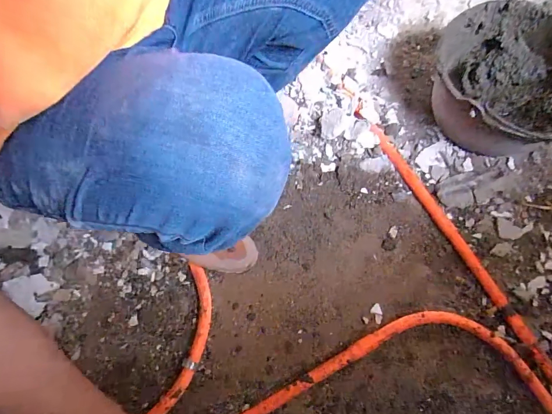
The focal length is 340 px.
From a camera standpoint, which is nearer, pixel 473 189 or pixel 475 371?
pixel 475 371

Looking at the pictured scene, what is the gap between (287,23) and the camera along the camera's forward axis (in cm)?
38.1

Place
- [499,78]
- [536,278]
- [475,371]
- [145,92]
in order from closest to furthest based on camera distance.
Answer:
[145,92], [475,371], [536,278], [499,78]

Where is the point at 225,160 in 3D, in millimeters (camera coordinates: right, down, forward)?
(-31, -28, 220)

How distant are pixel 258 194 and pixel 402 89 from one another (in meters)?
0.617

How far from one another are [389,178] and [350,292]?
23.5 centimetres

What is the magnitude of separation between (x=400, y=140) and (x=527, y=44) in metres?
0.298

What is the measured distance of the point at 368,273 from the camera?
60.0 cm

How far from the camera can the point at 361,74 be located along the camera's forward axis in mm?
749

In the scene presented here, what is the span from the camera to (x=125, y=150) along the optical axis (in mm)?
222

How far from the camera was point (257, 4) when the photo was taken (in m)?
0.366

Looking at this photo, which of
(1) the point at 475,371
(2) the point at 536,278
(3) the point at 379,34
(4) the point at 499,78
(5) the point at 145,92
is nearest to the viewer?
(5) the point at 145,92

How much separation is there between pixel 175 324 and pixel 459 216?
0.550 meters

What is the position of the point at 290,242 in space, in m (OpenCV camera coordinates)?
(0.028, 0.068, 0.636)

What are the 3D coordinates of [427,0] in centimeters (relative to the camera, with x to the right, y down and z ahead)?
(36.6, -49.1, 83.5)

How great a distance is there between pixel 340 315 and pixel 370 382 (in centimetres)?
11.5

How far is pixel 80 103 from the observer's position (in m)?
0.245

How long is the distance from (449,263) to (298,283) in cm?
27.6

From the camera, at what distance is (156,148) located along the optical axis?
0.211 meters

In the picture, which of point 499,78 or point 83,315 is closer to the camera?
point 83,315

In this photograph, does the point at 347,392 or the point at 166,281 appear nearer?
the point at 347,392

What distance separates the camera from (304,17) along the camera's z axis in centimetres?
37.3

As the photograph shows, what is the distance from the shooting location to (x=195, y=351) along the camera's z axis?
55.3cm
